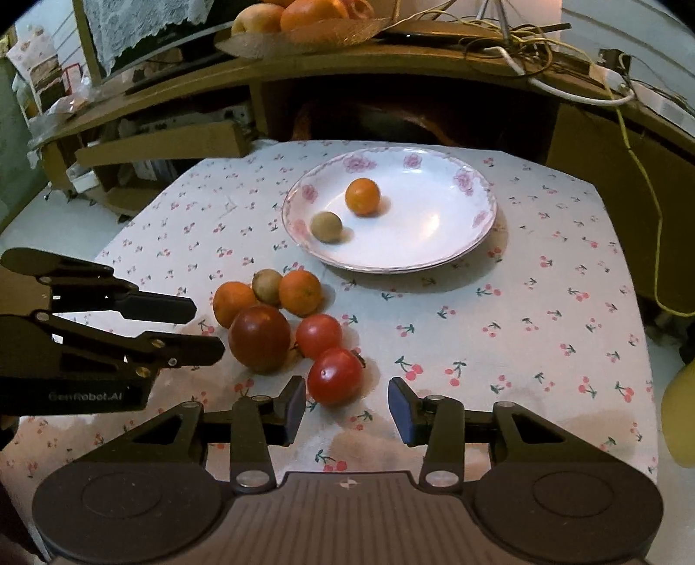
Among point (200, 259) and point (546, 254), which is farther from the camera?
point (200, 259)

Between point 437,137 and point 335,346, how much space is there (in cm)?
34.0

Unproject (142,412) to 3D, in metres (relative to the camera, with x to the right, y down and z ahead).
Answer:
(-0.156, 0.080, 0.195)

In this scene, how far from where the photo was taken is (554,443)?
0.206 ft

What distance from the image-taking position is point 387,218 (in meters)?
0.284

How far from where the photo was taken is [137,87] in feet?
1.730

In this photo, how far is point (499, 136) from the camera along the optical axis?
1.292 ft

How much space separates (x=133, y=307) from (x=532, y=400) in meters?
0.255

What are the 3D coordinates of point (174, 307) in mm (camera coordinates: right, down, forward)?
(-117, 1, 192)

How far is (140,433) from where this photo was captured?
2.53 inches

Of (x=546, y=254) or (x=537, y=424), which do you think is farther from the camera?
(x=546, y=254)

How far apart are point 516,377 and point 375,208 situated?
18.4 cm

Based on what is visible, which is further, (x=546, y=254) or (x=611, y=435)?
(x=546, y=254)

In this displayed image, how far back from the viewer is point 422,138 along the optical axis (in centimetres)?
40.4

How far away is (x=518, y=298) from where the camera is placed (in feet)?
0.720

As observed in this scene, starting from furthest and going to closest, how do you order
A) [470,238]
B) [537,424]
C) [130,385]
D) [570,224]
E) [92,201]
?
[92,201]
[570,224]
[470,238]
[130,385]
[537,424]

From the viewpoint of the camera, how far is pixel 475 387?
7.25 inches

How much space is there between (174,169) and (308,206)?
1.924 ft

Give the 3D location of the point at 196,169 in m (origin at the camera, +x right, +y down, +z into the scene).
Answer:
(-0.238, -0.210, 0.425)

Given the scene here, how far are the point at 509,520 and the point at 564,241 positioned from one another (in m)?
0.288

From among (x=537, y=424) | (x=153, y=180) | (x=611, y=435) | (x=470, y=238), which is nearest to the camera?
(x=537, y=424)

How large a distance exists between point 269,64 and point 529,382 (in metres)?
0.441

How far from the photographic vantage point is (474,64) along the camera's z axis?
262 mm
